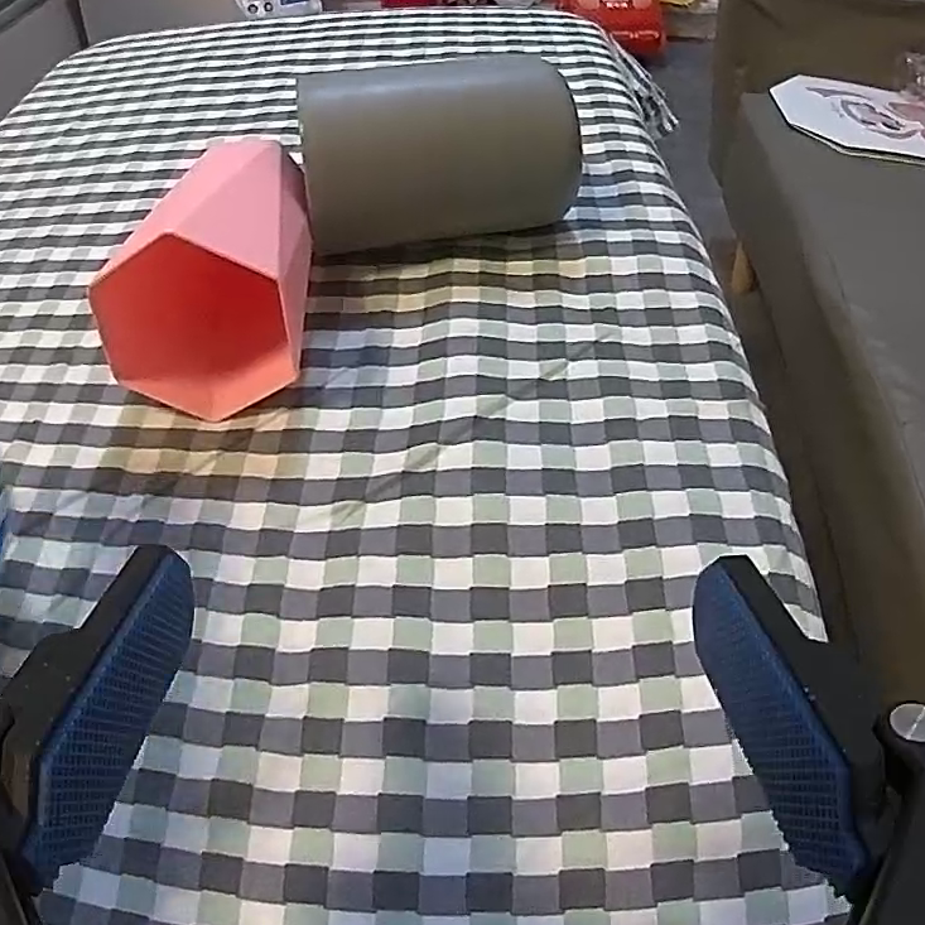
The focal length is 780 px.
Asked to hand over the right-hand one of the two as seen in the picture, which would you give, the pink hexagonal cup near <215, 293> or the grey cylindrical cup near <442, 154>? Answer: the grey cylindrical cup
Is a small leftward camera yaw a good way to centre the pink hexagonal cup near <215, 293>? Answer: yes
